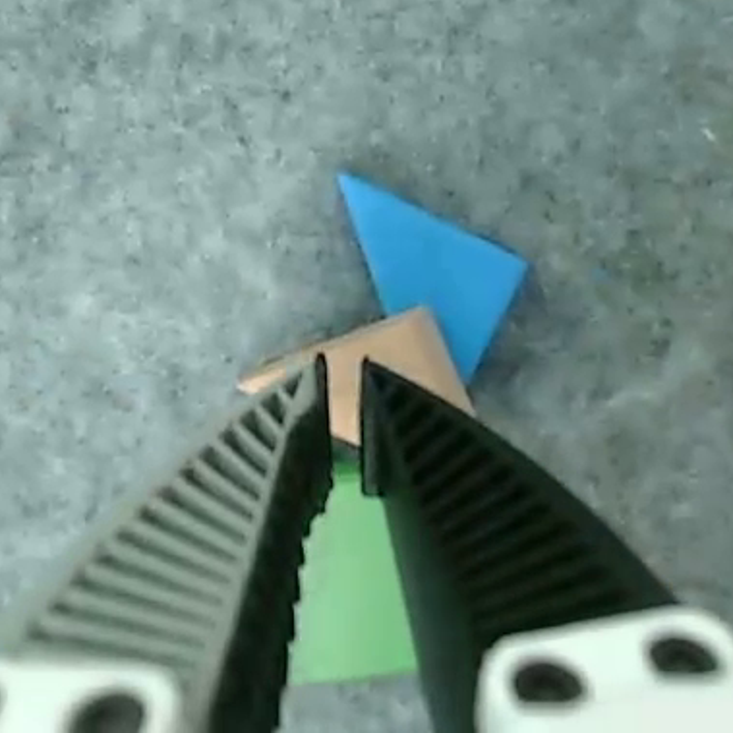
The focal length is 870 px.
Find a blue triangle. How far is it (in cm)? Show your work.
Position in the image: (436, 275)
Endpoints: (386, 313), (436, 217)
Apparent size = √((436 − 386)² + (313 − 217)²) = 108 px
Actual size ≈ 1.7 cm
Distance from the camera = focal length × actual size ÷ apparent size = 870 × 1.7 ÷ 108 = 13.7 cm
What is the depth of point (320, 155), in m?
0.137
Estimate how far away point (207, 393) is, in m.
0.140
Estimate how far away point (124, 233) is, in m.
0.137
